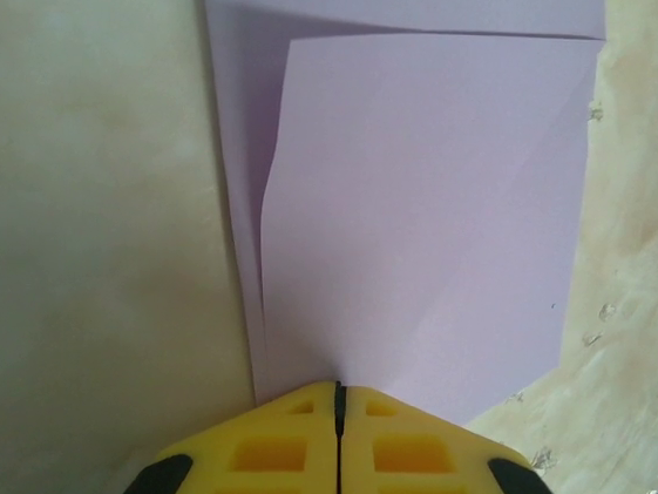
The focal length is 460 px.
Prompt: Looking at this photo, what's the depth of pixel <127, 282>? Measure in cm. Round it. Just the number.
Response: 7

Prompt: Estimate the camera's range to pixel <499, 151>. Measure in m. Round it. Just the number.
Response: 0.10

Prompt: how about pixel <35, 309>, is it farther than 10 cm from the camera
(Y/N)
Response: N.

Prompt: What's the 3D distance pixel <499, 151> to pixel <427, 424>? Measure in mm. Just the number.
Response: 61

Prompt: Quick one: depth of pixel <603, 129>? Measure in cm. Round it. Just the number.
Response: 12

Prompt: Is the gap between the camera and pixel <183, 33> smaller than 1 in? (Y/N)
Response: N.

